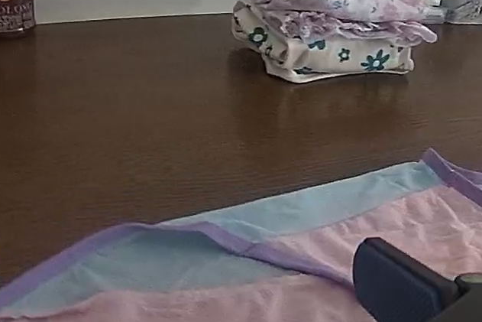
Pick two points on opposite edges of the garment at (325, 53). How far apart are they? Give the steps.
Real size ~ 20.4 cm
Endpoints: (233, 35), (409, 70)
Apparent size = sqrt((409 - 233)**2 + (70 - 35)**2) = 179 px
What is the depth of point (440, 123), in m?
0.504
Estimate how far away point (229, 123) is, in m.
0.485
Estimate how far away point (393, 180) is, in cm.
40.2
